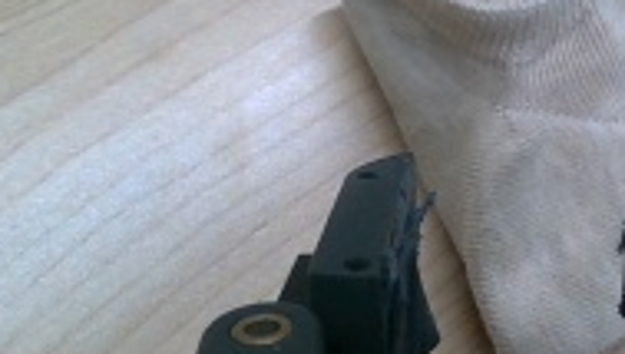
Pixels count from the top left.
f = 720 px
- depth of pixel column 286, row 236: 14 cm
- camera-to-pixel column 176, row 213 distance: 14 cm
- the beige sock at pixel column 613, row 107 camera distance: 12 cm
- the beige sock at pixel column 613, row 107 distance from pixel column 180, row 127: 8 cm
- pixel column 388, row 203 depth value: 8 cm
